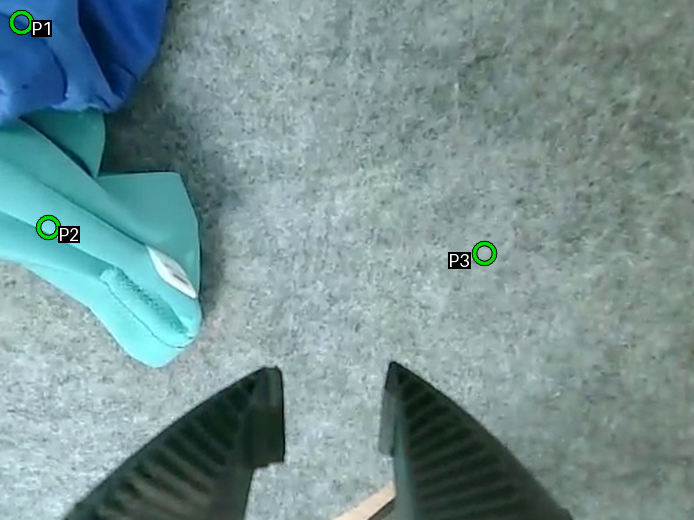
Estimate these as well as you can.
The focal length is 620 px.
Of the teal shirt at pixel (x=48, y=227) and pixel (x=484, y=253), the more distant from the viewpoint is pixel (x=484, y=253).
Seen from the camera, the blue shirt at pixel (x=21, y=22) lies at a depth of 4.8 inches.
